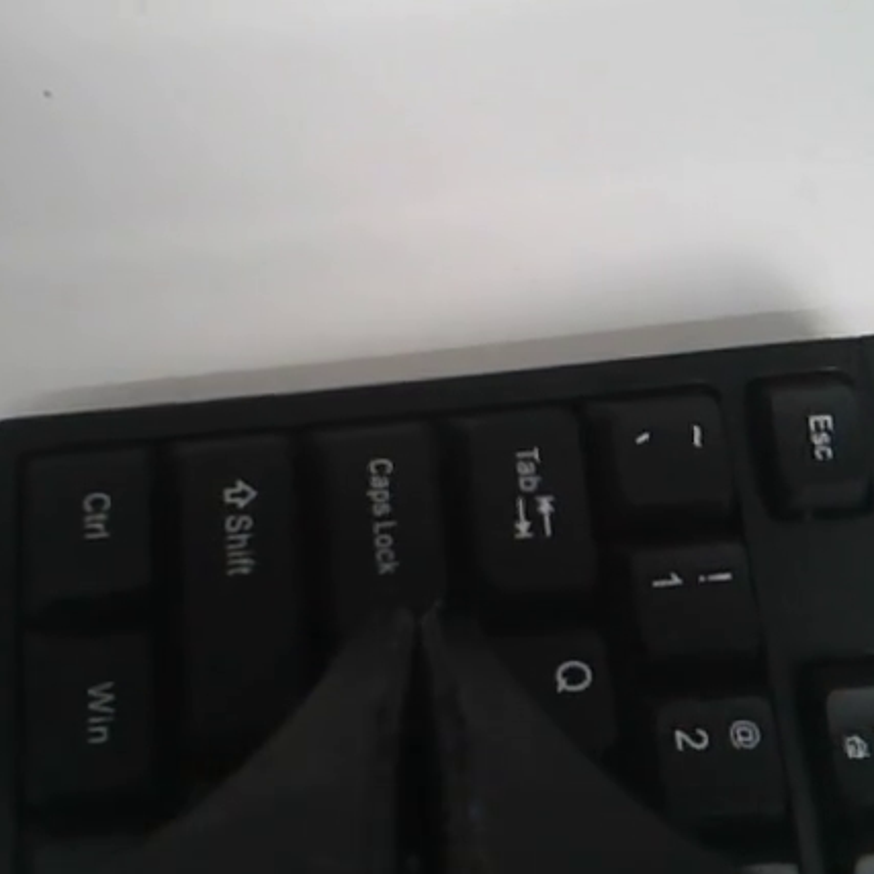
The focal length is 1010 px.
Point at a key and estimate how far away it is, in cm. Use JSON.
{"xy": [84, 500], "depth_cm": 13.4}
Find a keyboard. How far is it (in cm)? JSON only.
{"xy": [717, 551], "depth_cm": 12.8}
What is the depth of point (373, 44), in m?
0.169
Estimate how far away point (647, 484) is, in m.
0.131
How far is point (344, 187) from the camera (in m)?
0.163
